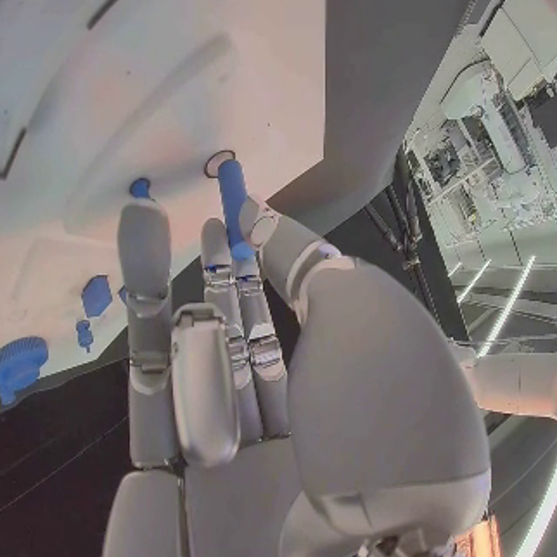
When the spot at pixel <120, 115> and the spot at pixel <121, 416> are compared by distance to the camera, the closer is the spot at pixel <120, 115>.
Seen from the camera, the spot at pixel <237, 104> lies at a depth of 11.4 cm.
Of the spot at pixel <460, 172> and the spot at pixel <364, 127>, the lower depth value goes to the spot at pixel <364, 127>.
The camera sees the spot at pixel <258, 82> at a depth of 10.8 cm.
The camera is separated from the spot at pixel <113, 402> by 70.2 cm.
